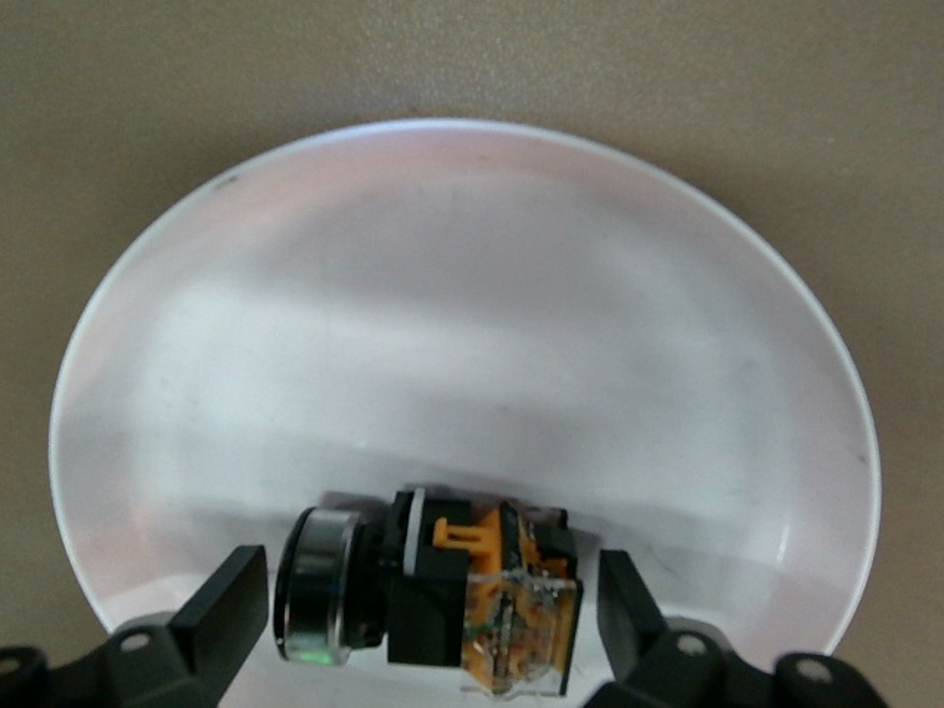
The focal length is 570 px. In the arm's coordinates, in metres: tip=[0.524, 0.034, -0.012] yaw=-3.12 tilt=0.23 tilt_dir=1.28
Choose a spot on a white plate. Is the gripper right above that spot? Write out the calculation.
White plate: pixel (469, 306)
Where the gripper would land: (438, 564)
Offset right in the image ≈ 0.012 m
Offset up in the image ≈ 0.079 m
Image right, in the arm's axes = (cos(yaw), sin(yaw)) = (cos(-3.12), sin(-3.12)) = (-1.000, -0.022)
Image up, in the arm's axes = (-sin(yaw), cos(yaw)) = (0.022, -1.000)
Move = offset right × image right + offset up × image up = 0.012 × (-1.000, -0.022) + 0.079 × (0.022, -1.000) = (-0.010, -0.079) m
Target = tip + move = (0.524, 0.034) + (-0.010, -0.079) = (0.514, -0.045) m
Distance to move = √((-0.010)² + (-0.079)²) = 0.080 m
Lined up (within 0.02 m)? 0.080 ≥ 0.02, so no
